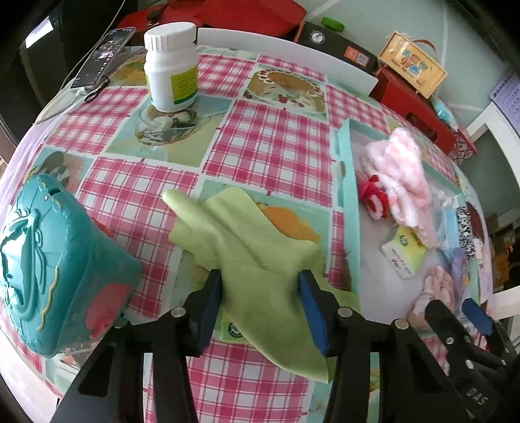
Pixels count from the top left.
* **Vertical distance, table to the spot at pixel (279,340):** 1.5 inches
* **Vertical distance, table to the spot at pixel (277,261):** 1.2 inches
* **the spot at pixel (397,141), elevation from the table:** 1.9 inches
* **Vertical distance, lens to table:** 5.7 inches
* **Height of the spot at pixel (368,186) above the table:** 1.0 inches
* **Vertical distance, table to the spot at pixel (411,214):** 2.1 inches
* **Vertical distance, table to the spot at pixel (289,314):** 1.5 inches
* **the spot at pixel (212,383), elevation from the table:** 0.0 inches
